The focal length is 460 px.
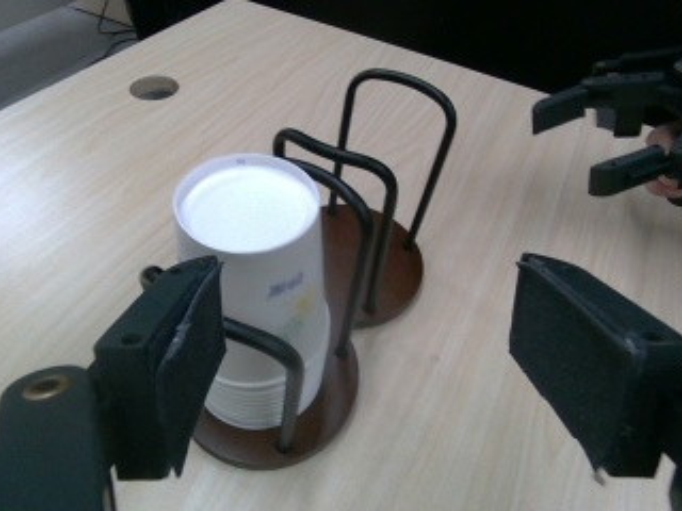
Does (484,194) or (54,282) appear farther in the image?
(484,194)

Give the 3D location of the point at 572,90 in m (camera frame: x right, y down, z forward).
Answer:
(0.164, -0.117, 0.333)

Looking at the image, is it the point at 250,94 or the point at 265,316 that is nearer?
the point at 265,316

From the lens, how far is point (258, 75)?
0.503 m

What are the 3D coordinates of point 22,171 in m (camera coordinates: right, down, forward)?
(-0.261, -0.069, 0.367)

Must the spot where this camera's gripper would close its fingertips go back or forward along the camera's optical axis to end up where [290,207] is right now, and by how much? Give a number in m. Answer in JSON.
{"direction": "forward", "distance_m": 0.064}

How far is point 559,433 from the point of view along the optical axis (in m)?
0.271

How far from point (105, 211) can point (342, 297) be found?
7.72 inches

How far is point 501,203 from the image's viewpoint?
1.319 feet

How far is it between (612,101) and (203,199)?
0.990 ft

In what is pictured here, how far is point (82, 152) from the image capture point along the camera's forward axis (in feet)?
1.281

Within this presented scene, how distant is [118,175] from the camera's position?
375 millimetres

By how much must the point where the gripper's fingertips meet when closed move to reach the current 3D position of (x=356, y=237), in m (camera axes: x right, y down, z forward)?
(0.006, -0.021, 0.228)

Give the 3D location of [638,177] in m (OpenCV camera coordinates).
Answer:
(0.173, -0.045, 0.275)

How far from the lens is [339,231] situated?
1.130ft

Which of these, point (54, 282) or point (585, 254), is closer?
point (54, 282)

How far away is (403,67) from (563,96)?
256mm

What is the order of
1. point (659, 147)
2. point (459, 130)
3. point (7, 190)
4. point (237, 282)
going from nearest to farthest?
point (237, 282)
point (659, 147)
point (7, 190)
point (459, 130)

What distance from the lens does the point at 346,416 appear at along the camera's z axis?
0.253 metres

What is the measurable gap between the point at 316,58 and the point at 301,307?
435 mm

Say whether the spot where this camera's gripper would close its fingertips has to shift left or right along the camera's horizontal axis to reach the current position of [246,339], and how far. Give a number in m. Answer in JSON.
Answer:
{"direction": "left", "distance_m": 0.036}

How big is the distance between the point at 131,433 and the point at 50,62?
2038 millimetres

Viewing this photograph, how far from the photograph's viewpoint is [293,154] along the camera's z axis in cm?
41.8

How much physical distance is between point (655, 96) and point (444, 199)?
6.28 inches

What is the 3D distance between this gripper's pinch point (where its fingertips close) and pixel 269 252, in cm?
5.8

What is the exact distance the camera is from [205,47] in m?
0.534

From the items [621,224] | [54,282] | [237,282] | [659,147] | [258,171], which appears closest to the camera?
[237,282]
